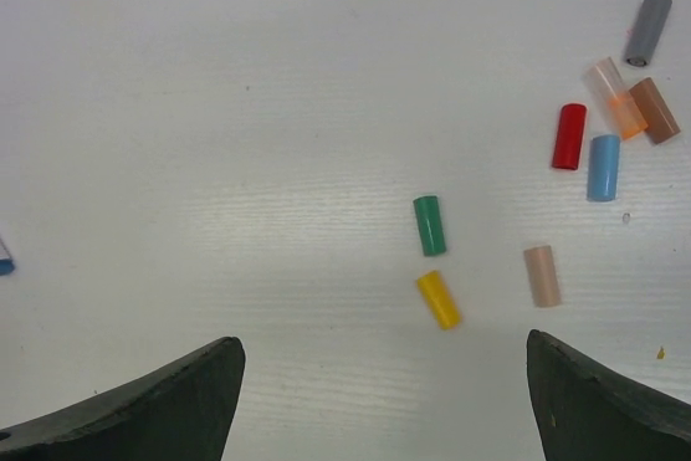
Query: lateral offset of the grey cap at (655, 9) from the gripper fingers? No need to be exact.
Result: Something like 13 cm right.
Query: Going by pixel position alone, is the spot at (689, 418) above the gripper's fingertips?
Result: No.
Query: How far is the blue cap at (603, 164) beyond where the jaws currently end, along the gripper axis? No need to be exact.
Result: 11 cm ahead.
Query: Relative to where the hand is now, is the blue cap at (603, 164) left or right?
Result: Easy: right.
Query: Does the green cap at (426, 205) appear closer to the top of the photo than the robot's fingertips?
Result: Yes.
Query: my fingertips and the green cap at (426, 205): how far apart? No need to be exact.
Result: About 12 cm from the green cap at (426, 205).
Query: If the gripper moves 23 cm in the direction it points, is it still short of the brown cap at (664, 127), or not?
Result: no
